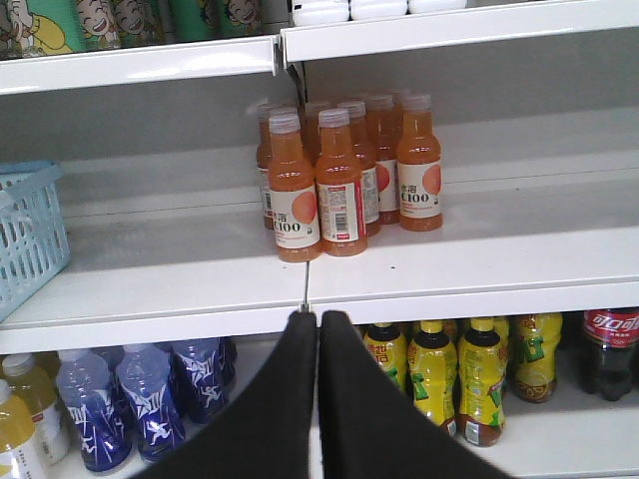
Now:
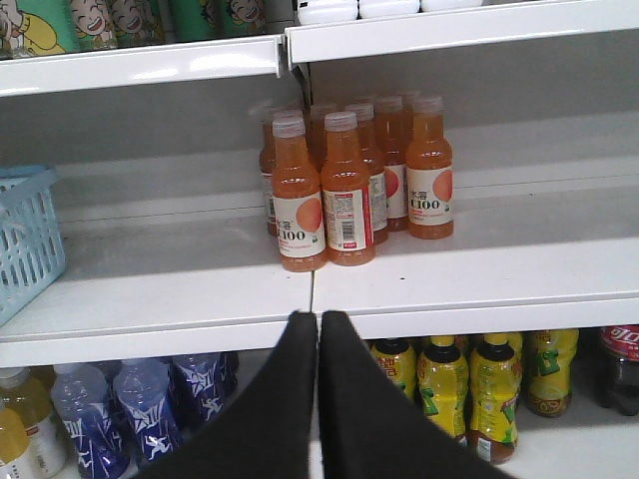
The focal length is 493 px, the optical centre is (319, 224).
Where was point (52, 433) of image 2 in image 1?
[57, 420]
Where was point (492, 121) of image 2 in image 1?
[480, 118]
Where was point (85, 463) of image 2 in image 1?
[88, 448]
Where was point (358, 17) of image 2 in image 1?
[350, 18]
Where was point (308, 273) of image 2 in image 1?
[303, 264]
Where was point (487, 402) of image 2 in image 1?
[475, 386]
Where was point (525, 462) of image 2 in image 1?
[512, 445]
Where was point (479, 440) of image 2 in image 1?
[467, 423]
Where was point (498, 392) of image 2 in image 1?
[485, 377]
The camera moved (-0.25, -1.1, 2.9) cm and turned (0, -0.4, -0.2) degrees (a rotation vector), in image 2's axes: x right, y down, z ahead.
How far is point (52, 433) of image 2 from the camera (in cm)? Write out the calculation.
Match in image 1: (57, 420)
Lens distortion: small
Corrected for the turn = (57, 420) rotated by (0, 0.4, 0.2) degrees = (61, 418)
Disparity in y = 418 - 433 = -15 px
Pixels from centre = 418 - 224 = 194 px
Depth = (focal length * move down - pixels from centre * move ahead) / disparity = (493 * (-1.1) - 194 * 2.9) / (-15) = (-542.3 - 562.6) / (-15) = -1104.9 / (-15) = 73.7 cm
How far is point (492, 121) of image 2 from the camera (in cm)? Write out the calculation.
Match in image 1: (480, 118)
Lens distortion: small
Corrected for the turn = (480, 118) rotated by (0, 0.4, 0.2) degrees = (484, 118)
Disparity in x = 484 - 492 = -8 px, too small to triangulate
Depth by eye ≈ 81.2 cm
